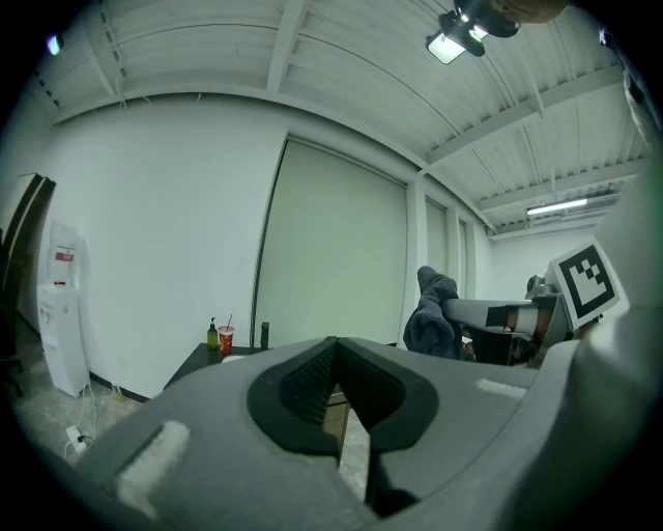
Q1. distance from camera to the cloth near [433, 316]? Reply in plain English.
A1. I'd estimate 13.7 centimetres.

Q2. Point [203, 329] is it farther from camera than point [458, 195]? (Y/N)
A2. N

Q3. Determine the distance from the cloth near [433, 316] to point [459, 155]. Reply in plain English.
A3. About 214.5 centimetres.

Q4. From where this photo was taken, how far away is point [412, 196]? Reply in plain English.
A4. It's roughly 171.5 centimetres from the lens.

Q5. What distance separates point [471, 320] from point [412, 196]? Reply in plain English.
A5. Looks like 199.4 centimetres.

